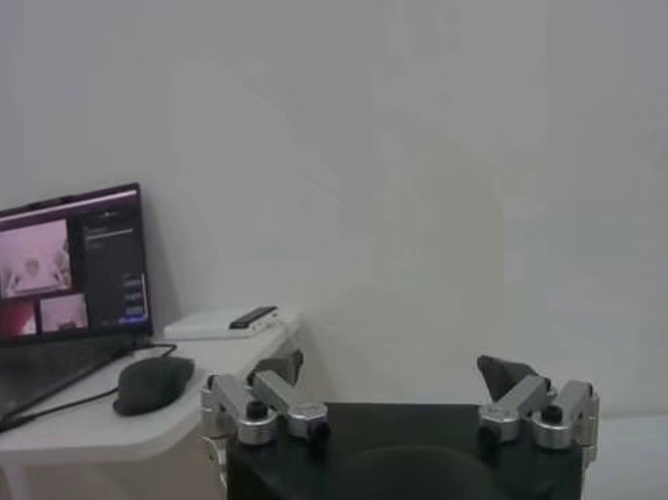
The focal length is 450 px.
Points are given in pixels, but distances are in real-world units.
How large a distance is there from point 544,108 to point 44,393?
722mm

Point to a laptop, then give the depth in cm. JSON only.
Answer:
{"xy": [61, 265], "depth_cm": 79.8}

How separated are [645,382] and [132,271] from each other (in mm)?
792

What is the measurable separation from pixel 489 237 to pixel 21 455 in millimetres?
581

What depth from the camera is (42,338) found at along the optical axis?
0.81m

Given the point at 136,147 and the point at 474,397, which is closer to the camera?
the point at 474,397

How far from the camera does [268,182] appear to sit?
708mm

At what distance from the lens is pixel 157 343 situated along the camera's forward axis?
691mm

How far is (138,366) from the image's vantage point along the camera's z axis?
1.592 ft

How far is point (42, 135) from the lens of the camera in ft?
2.69

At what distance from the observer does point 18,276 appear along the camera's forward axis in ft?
2.71

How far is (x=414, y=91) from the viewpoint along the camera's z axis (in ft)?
2.04

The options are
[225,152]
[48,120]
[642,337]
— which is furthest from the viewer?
[48,120]

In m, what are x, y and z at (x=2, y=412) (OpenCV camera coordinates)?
(-0.364, 0.179, 0.524)

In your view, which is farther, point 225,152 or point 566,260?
point 225,152

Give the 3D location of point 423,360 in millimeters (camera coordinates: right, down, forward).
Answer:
(138, 169, 672)

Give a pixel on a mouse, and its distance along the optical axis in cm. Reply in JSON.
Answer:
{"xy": [157, 385], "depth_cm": 46.6}

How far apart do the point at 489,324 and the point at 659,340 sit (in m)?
0.23

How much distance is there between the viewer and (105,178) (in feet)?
2.61
